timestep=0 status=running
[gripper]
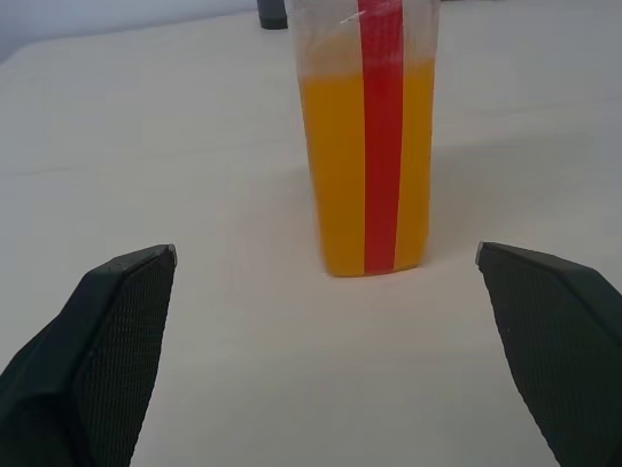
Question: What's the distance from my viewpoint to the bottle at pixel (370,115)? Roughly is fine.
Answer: 145mm

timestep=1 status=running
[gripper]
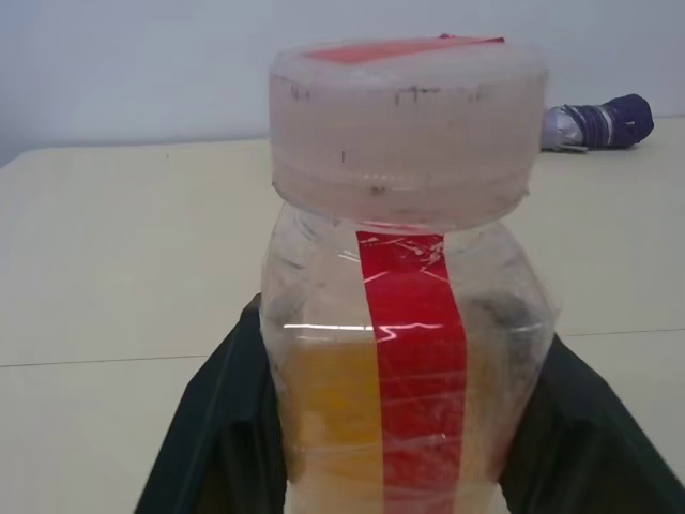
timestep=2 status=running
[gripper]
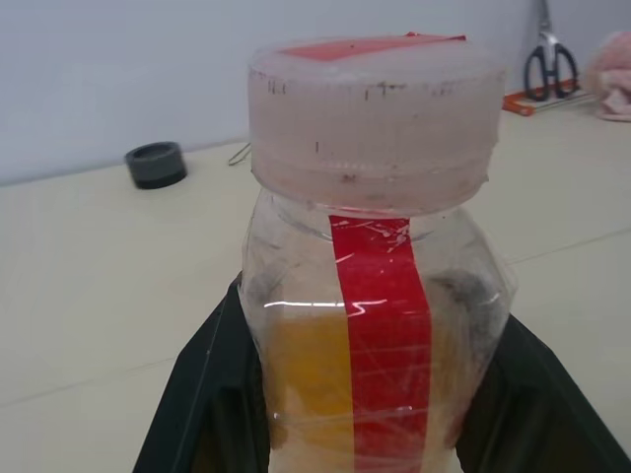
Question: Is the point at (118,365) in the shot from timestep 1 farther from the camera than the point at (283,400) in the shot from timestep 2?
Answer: yes

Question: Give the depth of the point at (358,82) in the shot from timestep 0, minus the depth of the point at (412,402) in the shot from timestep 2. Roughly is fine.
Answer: 76mm

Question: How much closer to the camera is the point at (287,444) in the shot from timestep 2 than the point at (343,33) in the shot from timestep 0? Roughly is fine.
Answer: 61mm

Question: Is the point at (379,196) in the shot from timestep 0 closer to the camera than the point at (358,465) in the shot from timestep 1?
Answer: no

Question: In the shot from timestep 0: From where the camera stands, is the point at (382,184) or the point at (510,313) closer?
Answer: the point at (510,313)

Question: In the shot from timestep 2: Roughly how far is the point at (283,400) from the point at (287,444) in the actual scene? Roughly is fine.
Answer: 11mm

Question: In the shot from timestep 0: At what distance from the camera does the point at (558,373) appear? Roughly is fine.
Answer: 76mm

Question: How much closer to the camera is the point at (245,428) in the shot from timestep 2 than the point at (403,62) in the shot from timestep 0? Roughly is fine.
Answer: 73mm

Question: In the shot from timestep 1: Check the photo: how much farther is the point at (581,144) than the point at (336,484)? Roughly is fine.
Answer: 391mm

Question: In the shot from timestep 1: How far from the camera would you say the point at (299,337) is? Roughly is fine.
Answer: 60mm

